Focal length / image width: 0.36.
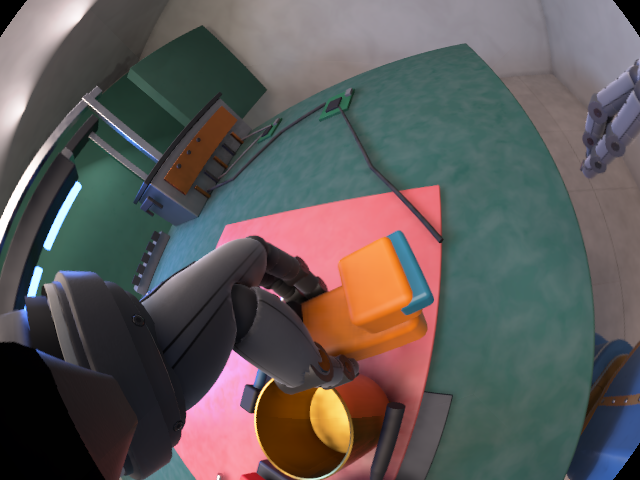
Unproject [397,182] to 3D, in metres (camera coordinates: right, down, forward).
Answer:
(0.158, -0.118, 0.438)

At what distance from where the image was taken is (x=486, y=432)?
0.15 metres

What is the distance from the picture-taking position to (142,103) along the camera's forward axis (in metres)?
1.81

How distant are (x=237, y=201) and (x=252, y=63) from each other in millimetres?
2190

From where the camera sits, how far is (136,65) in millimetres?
1012

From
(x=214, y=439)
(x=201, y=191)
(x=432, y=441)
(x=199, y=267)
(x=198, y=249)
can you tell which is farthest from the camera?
(x=201, y=191)

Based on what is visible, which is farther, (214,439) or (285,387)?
(214,439)

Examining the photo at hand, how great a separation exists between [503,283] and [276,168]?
767mm

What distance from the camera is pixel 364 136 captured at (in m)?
0.59

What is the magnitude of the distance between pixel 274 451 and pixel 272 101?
304.6cm

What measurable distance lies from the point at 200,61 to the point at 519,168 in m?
2.48

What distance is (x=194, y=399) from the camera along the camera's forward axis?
51 millimetres

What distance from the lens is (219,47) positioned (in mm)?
1627

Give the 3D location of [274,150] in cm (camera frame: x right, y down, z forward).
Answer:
(-19.5, -38.3, 91.3)

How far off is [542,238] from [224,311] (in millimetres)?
389

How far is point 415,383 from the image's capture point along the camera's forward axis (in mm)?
241

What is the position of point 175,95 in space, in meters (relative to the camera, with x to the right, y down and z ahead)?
(-1.196, -1.196, 1.356)

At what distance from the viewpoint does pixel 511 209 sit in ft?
0.89

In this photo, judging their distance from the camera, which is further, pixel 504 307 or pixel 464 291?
pixel 464 291

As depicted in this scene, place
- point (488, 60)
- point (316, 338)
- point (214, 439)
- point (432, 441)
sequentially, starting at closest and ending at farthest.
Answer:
point (316, 338) < point (432, 441) < point (214, 439) < point (488, 60)

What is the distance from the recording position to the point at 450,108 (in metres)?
0.45

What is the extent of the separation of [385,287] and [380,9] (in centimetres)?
235.0

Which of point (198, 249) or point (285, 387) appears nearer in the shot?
point (285, 387)
